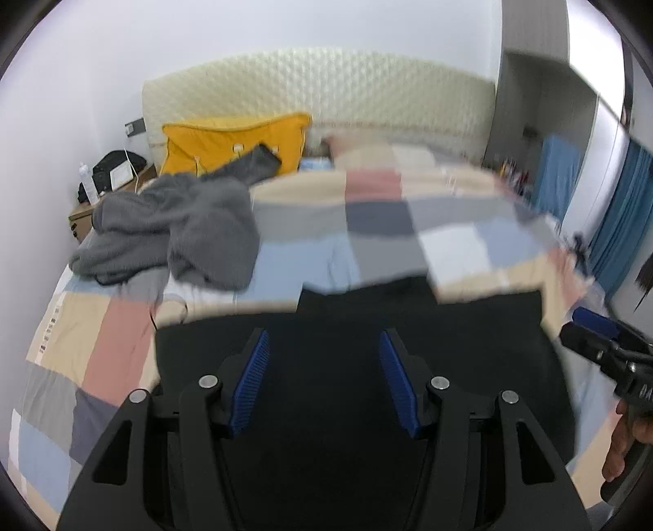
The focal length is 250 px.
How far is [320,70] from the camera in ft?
2.65

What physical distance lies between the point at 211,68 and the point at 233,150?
1.419 ft

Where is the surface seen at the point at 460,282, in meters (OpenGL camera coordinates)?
(0.300, -0.029, -0.491)

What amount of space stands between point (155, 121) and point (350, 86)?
90.0cm

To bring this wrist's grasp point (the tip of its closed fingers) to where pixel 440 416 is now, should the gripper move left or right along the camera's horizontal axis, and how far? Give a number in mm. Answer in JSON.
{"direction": "right", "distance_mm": 37}

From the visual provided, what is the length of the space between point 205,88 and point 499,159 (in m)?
1.56

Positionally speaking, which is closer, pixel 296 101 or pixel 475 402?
pixel 475 402

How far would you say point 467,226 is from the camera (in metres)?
0.60

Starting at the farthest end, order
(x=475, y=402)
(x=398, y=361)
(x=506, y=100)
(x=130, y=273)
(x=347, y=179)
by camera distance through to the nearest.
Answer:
1. (x=506, y=100)
2. (x=347, y=179)
3. (x=130, y=273)
4. (x=398, y=361)
5. (x=475, y=402)

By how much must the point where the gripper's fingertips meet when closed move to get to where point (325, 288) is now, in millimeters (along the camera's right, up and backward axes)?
(4, -1, -350)

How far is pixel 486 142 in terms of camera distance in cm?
102.0

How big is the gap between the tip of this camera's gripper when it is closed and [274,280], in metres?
0.38

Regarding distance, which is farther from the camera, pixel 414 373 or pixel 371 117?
pixel 371 117

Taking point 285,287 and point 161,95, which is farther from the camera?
point 161,95

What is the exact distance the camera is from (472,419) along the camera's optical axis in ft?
0.21

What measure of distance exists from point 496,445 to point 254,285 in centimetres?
47.7

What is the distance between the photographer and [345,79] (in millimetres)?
835

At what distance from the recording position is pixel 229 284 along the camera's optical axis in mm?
463

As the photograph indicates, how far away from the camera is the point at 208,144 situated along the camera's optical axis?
2.753 feet

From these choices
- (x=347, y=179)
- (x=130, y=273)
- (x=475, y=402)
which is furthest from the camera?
(x=347, y=179)

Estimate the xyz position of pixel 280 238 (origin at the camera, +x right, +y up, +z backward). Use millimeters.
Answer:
(-100, 72, -582)

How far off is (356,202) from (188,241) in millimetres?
451

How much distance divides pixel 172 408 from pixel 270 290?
415mm

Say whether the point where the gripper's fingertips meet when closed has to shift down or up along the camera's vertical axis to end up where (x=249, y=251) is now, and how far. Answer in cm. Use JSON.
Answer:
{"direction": "up", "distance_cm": 7.3}

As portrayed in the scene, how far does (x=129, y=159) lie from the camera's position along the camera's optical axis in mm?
933

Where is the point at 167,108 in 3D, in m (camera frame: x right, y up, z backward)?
(-0.701, 0.726, -0.796)

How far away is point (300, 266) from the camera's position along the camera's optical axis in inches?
20.57
